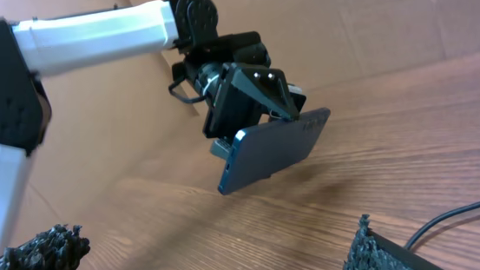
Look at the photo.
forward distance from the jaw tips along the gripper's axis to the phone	18.5 cm
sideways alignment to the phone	Right by 5.7 cm
